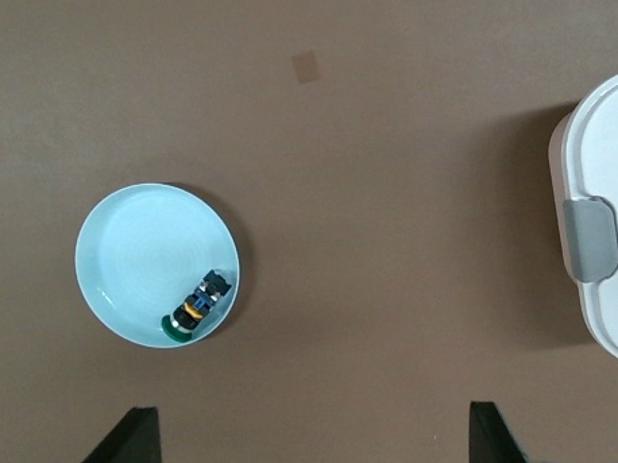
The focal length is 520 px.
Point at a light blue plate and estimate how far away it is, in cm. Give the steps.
Pixel: (150, 242)
Edge pixels: (76, 265), (239, 265)
Size in pixels = 239 - 76 = 163 px
True size: about 18.6 cm
Depth = focal length * true size / size in pixels = 520 * 18.6 / 163 = 59.3 cm
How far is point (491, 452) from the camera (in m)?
0.121
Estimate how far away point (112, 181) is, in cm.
57.6
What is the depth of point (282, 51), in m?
0.540
